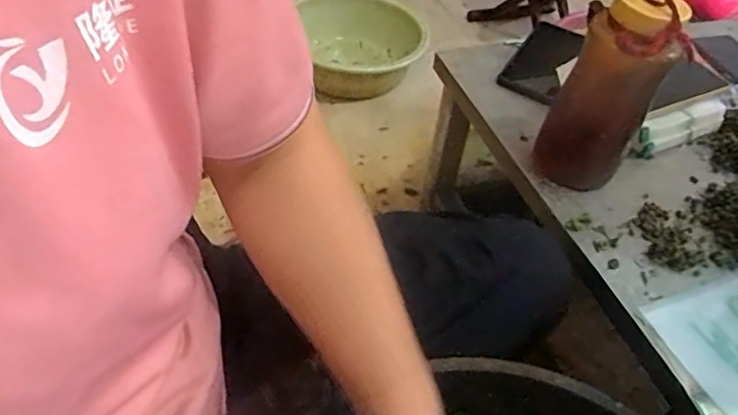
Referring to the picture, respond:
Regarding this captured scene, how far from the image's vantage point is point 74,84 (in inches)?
7.54

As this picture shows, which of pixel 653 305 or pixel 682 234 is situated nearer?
pixel 653 305

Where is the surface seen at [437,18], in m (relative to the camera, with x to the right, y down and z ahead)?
(0.232, -0.645, 1.897)

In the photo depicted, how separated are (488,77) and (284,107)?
1.593 feet

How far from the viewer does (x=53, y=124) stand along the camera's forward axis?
0.189 meters

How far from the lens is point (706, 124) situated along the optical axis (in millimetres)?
718

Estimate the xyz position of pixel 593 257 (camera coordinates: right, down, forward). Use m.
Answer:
(0.216, 0.047, 0.553)

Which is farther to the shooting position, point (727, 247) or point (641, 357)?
point (727, 247)

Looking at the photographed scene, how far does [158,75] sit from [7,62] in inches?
2.84

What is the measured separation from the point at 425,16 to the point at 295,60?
5.545 ft

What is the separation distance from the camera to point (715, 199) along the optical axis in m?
0.616

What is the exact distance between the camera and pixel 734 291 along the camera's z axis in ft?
1.728

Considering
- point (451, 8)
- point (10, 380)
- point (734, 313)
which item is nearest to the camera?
point (10, 380)

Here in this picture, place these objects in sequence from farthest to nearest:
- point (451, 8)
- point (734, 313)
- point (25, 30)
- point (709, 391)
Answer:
point (451, 8), point (734, 313), point (709, 391), point (25, 30)

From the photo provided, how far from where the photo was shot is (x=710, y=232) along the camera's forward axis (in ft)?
1.928

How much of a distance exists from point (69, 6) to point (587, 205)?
20.99 inches

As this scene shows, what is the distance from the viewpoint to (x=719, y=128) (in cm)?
70.8

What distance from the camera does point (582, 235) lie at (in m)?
0.570

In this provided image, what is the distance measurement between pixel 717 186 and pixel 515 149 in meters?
0.224

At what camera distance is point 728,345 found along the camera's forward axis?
1.608 feet

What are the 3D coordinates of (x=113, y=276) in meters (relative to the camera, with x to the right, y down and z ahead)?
(-0.099, 0.026, 0.225)

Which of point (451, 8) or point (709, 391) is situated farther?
point (451, 8)

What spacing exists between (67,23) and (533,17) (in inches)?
68.55
